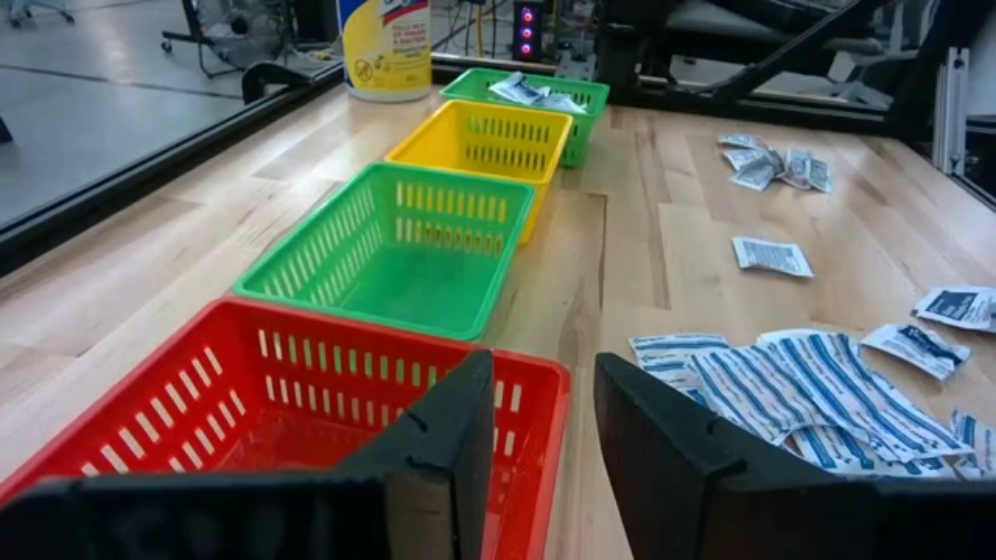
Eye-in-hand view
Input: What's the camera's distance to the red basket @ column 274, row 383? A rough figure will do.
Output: It's about 10 inches away.
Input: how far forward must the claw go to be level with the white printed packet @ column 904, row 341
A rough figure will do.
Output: Roughly 8 inches ahead of the tips.
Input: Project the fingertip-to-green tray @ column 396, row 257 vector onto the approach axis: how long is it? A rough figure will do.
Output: Around 11 inches to go.
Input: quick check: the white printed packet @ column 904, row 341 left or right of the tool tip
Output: Hmm, right.
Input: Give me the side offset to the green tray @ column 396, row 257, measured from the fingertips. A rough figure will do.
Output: About 4 inches left, I think.
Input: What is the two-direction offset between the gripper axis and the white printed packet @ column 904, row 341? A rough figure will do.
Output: The alignment correction needed for the white printed packet @ column 904, row 341 in the gripper frame is 10 inches right and 4 inches down.
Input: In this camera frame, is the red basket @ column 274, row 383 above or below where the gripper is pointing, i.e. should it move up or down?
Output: Shift down, then it points at the red basket @ column 274, row 383.
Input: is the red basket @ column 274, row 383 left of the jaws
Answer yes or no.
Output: yes
